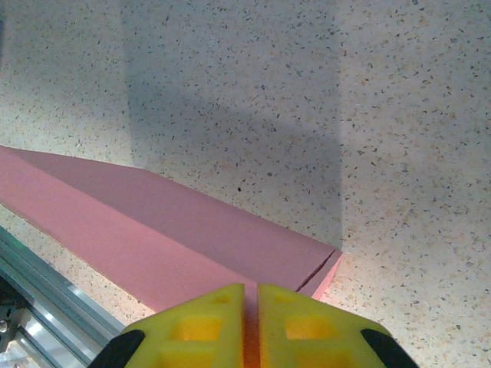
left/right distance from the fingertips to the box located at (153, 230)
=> 4.1 centimeters to the left
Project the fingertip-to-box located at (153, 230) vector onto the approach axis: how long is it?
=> 3.9 centimeters
